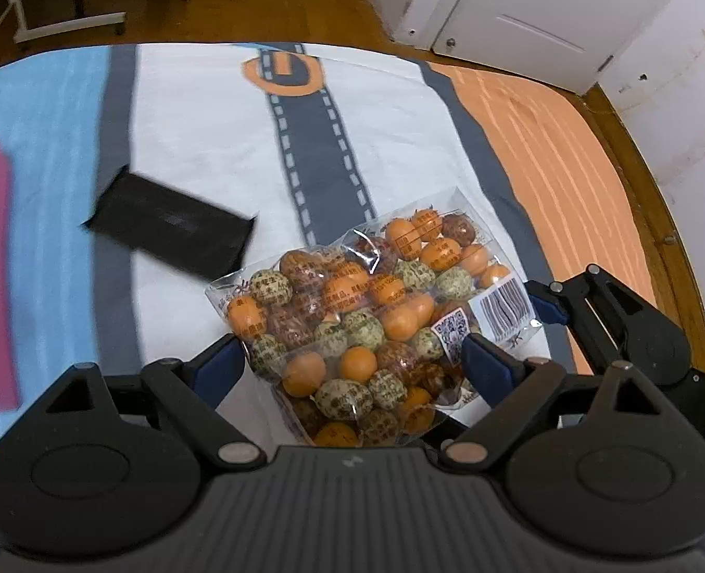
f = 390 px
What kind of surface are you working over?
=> I'm working over a patterned cloth, which looks like a bedspread, with a road design on it.
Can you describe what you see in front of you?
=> My gripper is around a clear plastic packet of round orange, brown and speckled green pieces, with a barcode label on it. A flat black packet lies to the left on a cloth patterned in blue, white, grey and orange. Behind that I can see a wooden floor, a white door and a pale wall.
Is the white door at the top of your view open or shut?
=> It looks shut.
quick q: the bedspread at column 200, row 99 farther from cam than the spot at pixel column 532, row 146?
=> Nope.
